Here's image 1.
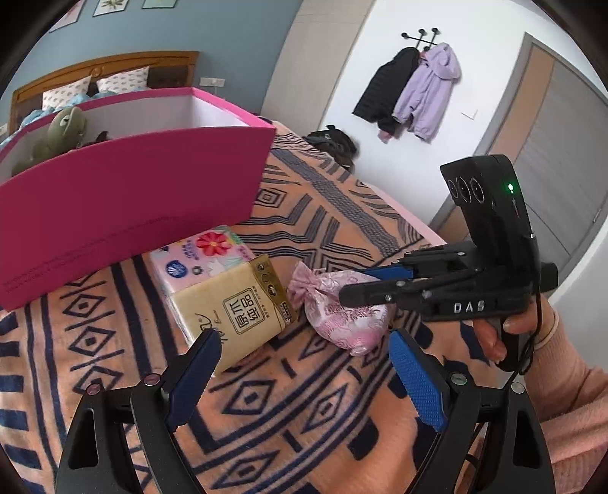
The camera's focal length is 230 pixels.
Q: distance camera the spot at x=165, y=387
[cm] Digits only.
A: 6.2
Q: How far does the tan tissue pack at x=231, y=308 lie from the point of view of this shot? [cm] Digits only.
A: 13.4
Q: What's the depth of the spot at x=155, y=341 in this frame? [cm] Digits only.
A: 13.1
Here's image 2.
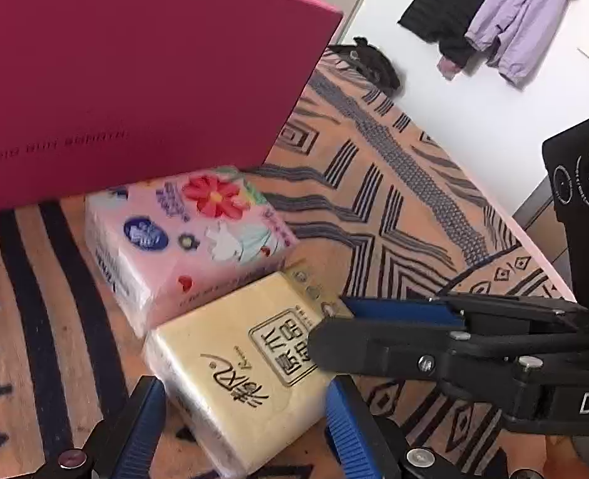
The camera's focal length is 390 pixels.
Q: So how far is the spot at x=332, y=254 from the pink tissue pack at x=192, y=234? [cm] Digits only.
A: 9.2
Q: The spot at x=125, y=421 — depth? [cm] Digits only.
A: 8.1
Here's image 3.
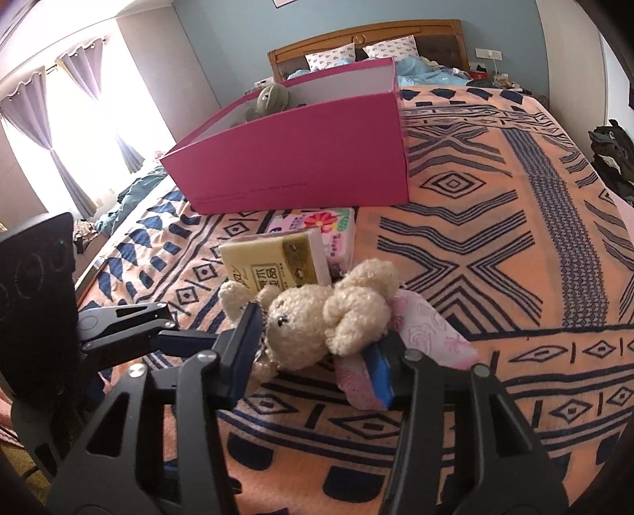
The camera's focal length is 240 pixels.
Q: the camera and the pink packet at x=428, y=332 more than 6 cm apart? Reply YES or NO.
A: YES
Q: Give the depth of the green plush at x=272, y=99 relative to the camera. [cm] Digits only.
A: 32.8
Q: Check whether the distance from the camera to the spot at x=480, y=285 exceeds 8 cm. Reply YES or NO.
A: YES
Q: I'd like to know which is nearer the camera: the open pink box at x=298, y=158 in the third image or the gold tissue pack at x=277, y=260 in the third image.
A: gold tissue pack
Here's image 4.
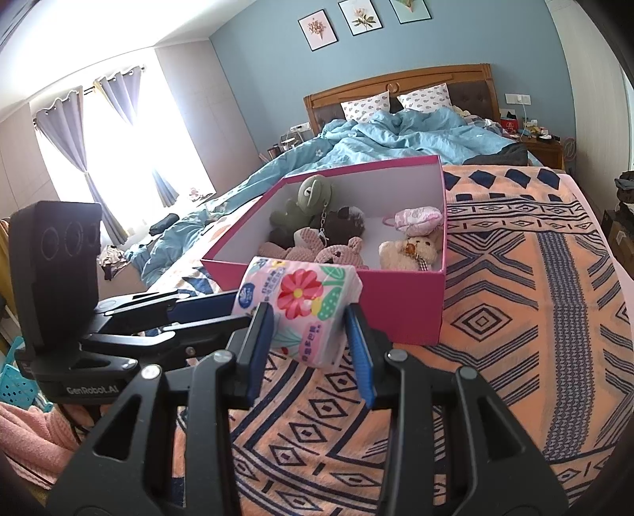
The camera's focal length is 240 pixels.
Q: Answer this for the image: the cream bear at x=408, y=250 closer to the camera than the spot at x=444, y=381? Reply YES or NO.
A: NO
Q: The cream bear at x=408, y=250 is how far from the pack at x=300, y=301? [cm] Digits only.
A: 19.5
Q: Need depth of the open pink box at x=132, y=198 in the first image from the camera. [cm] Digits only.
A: 13.0
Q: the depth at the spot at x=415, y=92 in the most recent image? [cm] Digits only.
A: 148.0
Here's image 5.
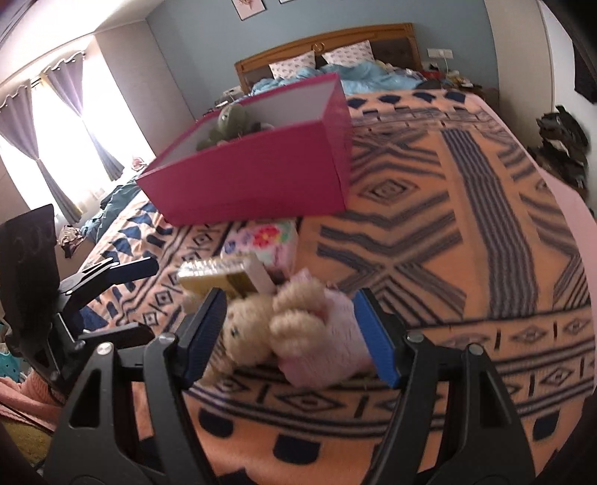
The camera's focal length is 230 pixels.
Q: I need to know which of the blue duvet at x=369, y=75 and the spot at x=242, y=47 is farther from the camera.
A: spot at x=242, y=47
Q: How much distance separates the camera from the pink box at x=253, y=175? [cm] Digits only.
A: 22.9
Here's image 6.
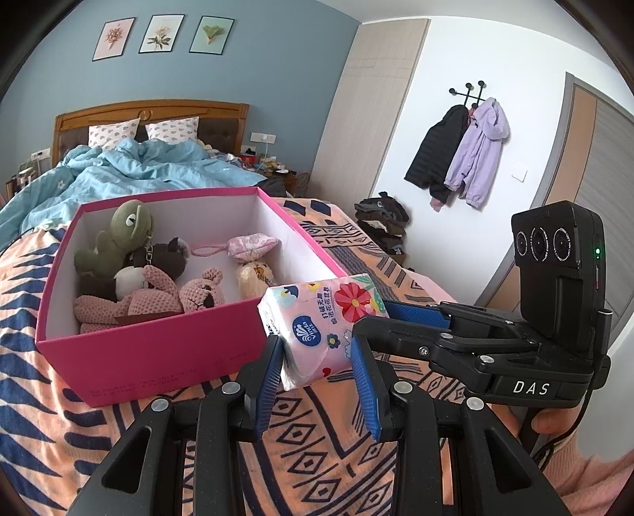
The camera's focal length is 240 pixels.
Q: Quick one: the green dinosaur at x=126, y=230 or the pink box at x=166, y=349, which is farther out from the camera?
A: green dinosaur
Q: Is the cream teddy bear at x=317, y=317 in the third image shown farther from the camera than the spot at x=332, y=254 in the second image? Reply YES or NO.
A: NO
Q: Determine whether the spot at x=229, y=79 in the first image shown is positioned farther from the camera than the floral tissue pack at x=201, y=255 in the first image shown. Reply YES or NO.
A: YES
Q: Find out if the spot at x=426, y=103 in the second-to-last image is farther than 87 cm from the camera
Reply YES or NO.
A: NO
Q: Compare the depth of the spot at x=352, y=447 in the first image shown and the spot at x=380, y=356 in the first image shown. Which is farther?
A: spot at x=380, y=356 in the first image shown
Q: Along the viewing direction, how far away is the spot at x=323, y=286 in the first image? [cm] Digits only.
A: 18.3
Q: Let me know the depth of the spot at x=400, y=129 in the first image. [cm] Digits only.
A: 126.1
